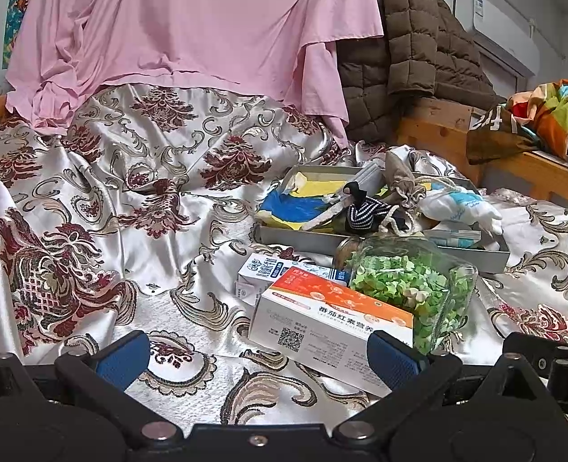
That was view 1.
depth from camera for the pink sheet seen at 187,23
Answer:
About 933 millimeters.
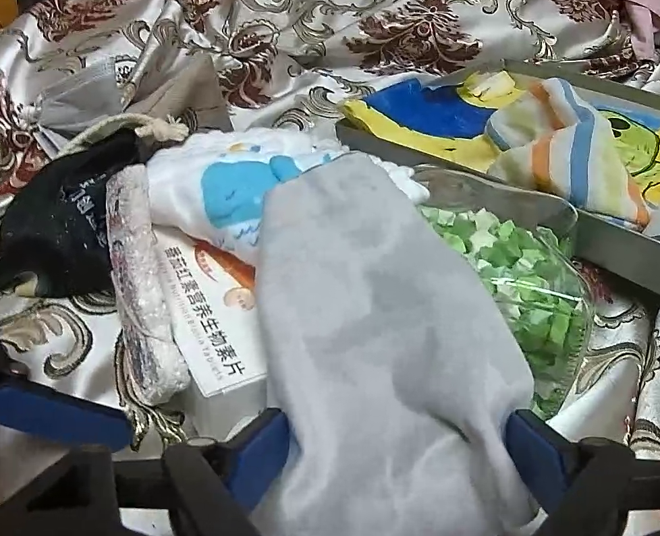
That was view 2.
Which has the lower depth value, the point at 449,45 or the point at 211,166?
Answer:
The point at 211,166.
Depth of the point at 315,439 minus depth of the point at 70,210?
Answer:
About -84 millimeters.
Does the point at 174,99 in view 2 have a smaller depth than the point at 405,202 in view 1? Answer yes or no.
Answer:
Yes.
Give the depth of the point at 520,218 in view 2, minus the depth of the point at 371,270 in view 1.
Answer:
-88 millimeters.
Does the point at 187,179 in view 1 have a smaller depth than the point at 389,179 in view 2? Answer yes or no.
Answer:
No.
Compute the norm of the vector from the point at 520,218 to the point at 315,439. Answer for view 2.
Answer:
About 170 millimeters.
